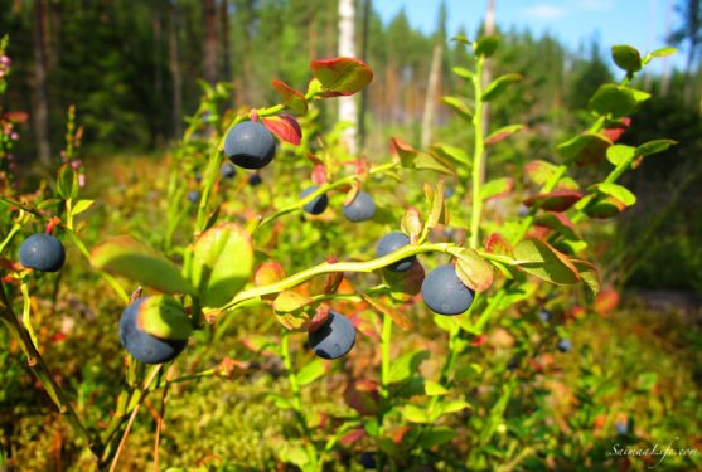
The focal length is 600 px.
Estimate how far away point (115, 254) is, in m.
0.06
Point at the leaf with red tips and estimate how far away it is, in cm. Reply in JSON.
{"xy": [342, 74], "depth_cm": 8.4}
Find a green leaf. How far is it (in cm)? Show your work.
Pixel: (139, 264)
Edge pixels: (96, 247), (193, 290)
Size in the image = √((193 - 96)² + (290 - 247)²) = 106 px
Real size ≈ 1.1 cm
Depth = focal length × real size / size in the image = 600 × 1.1 / 106 = 6.2 cm
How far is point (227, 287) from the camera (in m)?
0.07
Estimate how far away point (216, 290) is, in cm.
7.3
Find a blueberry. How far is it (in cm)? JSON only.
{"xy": [145, 340], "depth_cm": 7.2}
